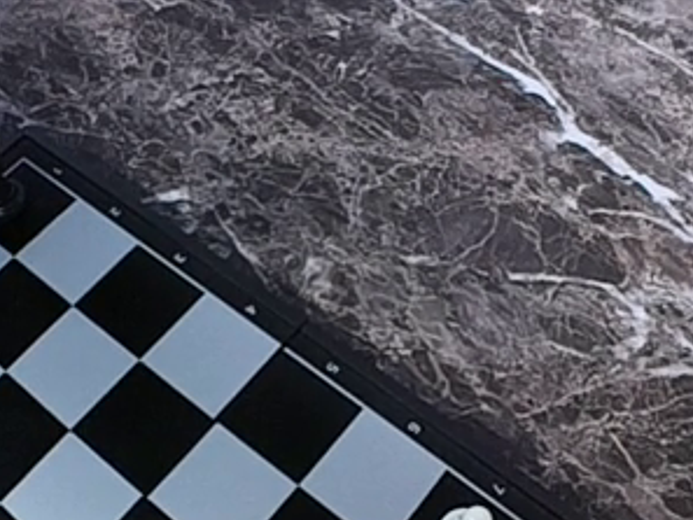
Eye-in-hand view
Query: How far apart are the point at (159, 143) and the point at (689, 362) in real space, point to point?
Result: 221 millimetres.
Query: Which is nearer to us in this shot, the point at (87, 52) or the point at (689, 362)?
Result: The point at (689, 362).
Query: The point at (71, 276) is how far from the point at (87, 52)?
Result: 132 millimetres.
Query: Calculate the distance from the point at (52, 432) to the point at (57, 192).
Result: 94 millimetres.
